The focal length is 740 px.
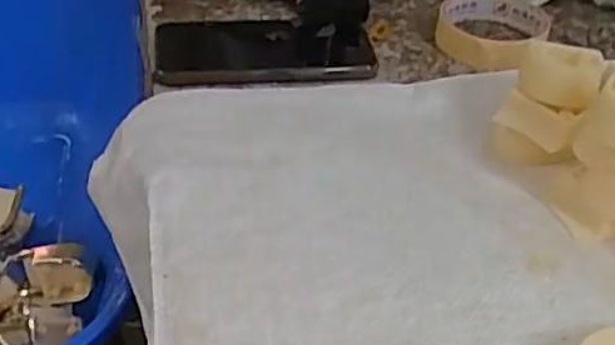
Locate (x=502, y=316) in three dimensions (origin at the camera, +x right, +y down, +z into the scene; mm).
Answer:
(102, 76, 387)

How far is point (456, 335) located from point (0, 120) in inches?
27.25

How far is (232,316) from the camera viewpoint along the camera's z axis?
0.372m

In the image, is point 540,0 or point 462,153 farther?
point 540,0

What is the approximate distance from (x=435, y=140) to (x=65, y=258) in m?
0.321

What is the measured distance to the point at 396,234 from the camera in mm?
428

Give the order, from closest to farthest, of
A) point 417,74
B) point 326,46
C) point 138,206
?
1. point 138,206
2. point 417,74
3. point 326,46

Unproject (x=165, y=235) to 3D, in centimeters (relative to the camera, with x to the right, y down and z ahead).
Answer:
(-8.1, 3.6, 41.6)

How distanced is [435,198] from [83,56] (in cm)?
56.2

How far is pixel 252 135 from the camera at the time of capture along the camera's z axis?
490mm

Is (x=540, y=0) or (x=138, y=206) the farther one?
(x=540, y=0)

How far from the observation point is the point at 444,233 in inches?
16.83

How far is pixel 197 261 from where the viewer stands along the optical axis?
40.3cm

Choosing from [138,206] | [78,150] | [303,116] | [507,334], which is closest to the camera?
[507,334]

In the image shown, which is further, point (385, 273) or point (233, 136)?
point (233, 136)

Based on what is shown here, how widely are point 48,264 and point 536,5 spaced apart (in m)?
0.481

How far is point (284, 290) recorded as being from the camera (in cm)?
39.2

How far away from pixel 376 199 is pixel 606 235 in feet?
0.437

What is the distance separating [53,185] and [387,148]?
1.578 feet

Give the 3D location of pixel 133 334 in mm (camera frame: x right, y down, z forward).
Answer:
(-304, 283, 1261)

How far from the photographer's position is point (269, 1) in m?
0.648

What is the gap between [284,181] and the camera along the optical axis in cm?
46.5

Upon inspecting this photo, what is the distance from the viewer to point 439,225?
43.2 cm
